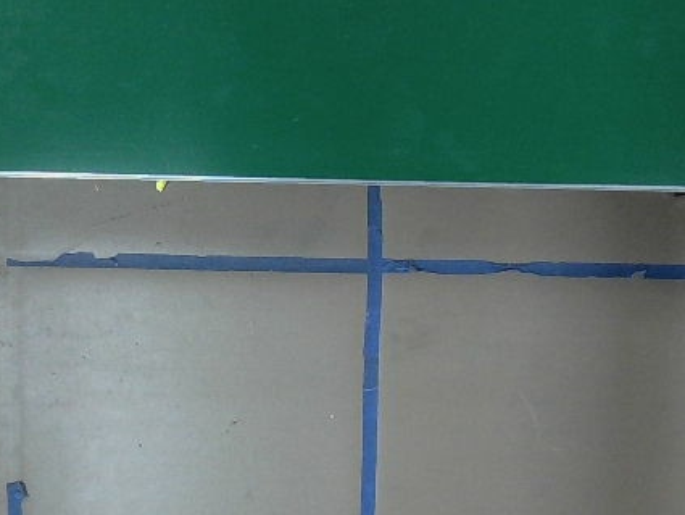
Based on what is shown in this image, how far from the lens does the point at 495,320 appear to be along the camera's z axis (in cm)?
50.6

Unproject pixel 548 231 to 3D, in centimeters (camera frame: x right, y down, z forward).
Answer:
(13.9, -1.7, 50.4)

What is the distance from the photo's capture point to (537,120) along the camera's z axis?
0.43m

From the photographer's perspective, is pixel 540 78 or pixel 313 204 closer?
pixel 540 78

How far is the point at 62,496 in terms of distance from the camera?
0.52m

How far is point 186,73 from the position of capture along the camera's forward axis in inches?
17.12

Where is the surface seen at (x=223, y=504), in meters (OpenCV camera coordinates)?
(-0.083, 0.172, 0.512)

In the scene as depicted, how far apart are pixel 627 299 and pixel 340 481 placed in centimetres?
23.3

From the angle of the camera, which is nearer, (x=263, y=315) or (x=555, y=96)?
(x=555, y=96)

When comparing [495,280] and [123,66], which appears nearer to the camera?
[123,66]

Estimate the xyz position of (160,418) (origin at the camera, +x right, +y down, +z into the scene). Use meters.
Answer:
(-0.126, 0.112, 0.513)

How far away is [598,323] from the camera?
504mm

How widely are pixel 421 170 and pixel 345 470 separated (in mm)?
217

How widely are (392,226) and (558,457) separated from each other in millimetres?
197

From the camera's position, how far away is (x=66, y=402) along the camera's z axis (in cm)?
51.4

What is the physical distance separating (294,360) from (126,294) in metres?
0.12

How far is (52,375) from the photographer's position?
1.686 ft

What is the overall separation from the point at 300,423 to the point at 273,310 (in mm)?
81

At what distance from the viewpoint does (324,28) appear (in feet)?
1.42

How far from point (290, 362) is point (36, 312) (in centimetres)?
17.8

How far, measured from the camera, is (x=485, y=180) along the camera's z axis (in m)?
0.43
